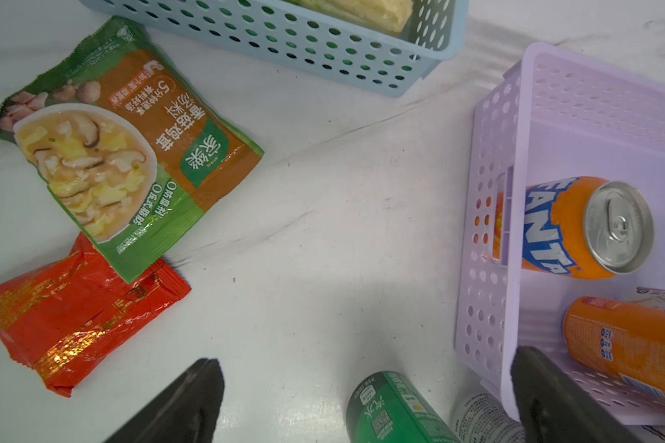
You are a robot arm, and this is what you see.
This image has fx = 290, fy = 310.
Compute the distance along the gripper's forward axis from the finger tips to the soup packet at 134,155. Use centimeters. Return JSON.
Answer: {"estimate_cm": 13.9}
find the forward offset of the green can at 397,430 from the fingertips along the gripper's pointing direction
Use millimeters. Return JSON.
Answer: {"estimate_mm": 39}
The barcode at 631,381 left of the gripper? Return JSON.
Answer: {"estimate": false}
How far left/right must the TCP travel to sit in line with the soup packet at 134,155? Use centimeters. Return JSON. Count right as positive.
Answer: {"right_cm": -15.5}
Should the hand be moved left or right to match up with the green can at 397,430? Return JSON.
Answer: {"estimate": "right"}
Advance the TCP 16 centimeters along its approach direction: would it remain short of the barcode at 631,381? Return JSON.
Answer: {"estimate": false}
